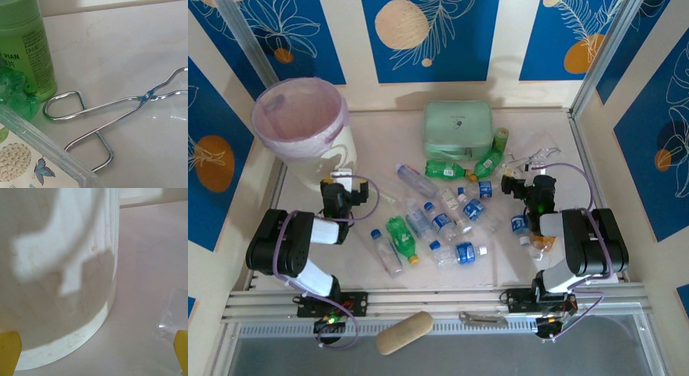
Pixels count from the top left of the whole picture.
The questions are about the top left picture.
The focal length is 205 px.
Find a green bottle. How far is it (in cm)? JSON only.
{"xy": [22, 46], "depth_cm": 18.0}
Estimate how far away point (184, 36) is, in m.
0.287
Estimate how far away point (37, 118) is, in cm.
21.9
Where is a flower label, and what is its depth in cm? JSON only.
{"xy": [29, 176], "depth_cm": 11.2}
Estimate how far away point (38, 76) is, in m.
0.206
